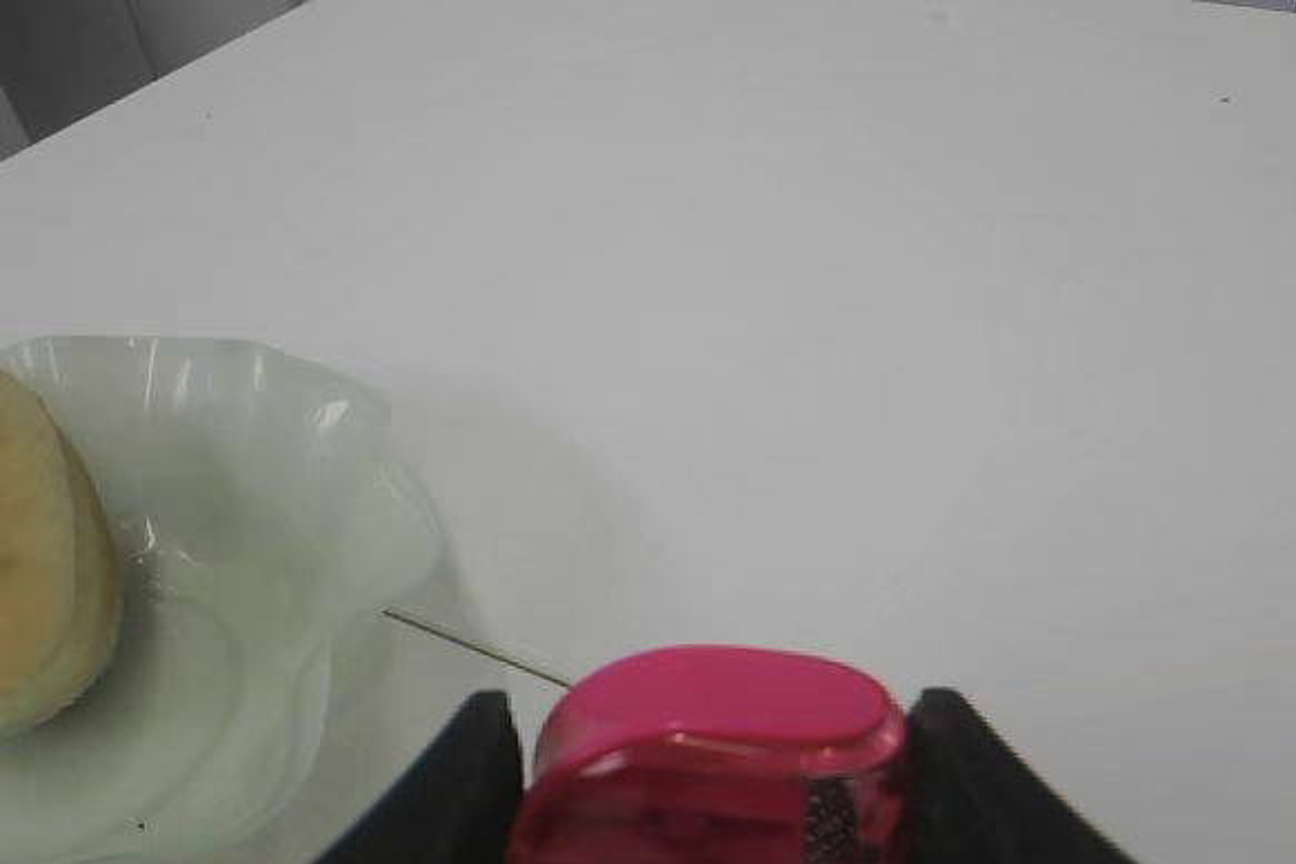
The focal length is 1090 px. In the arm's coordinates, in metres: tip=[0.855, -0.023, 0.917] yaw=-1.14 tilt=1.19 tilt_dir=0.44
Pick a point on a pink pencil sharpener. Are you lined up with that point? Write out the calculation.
Pink pencil sharpener: at (712, 822)
Where the gripper would land, going straight down: (705, 719)
Gap right in the image: about 0.001 m
Gap up in the image: about -0.018 m
Image right, in the arm's axes = (cos(yaw), sin(yaw)) = (cos(-1.14), sin(-1.14)) = (0.418, -0.909)
Image up, in the arm's axes = (-sin(yaw), cos(yaw)) = (0.909, 0.418)
Move = gap right * image right + gap up * image up = 0.001 * (0.418, -0.909) + (-0.018) * (0.909, 0.418) = (-0.016, -0.008) m
Goal = tip + move = (0.855, -0.023) + (-0.016, -0.008) = (0.839, -0.031) m
Length of the move = sqrt((-0.016)^2 + (-0.008)^2) = 0.018 m
Lined up (within 0.02 m)? 0.018 < 0.02, so yes
